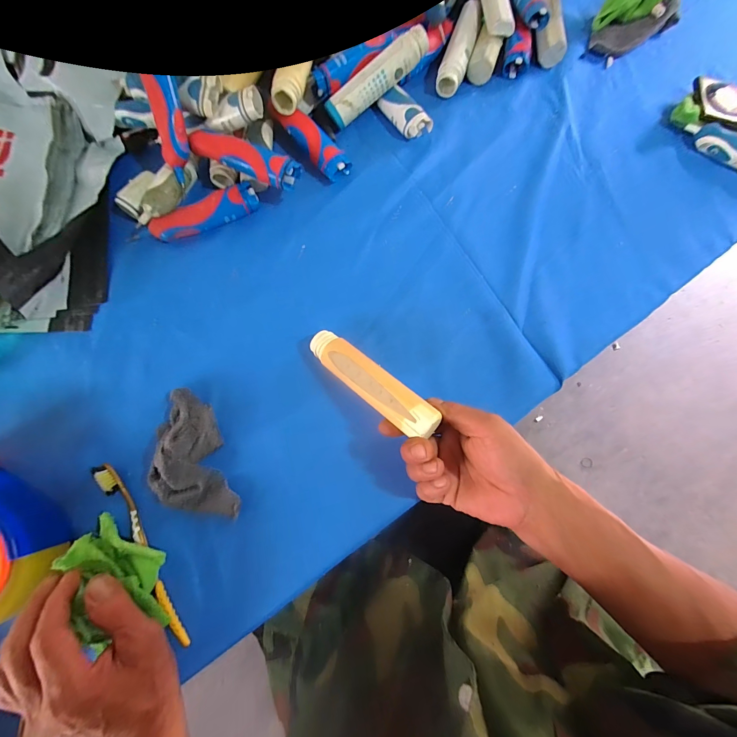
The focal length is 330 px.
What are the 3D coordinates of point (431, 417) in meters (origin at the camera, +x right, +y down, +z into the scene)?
(0.055, 0.043, 0.291)

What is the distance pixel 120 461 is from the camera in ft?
1.13

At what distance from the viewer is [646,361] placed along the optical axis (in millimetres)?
999

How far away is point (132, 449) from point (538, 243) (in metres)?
0.52

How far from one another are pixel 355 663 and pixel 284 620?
3.90 inches

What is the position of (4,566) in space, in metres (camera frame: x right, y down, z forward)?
(-0.303, 0.165, 0.278)

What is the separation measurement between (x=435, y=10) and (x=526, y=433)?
0.93 meters

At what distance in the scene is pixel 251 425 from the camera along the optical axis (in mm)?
362

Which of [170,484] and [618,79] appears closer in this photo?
[170,484]

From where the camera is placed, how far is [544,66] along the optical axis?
0.47 metres

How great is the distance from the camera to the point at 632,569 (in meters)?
0.26

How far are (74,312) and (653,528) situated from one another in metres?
1.32

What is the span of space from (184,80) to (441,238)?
32.9 centimetres

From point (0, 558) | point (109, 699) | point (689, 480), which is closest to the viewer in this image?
point (109, 699)

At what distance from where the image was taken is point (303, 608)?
411 mm

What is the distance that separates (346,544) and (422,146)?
48.8 cm

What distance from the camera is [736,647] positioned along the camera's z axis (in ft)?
0.74

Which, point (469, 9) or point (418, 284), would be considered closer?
point (418, 284)

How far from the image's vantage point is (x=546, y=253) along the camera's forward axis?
1.331 feet

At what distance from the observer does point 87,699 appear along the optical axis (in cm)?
23.3

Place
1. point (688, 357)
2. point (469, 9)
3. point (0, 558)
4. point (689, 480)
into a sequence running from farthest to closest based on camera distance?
point (688, 357) → point (689, 480) → point (469, 9) → point (0, 558)

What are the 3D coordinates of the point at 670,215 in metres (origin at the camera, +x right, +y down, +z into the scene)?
(0.374, -0.189, 0.413)

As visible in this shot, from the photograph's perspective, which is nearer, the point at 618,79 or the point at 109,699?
the point at 109,699
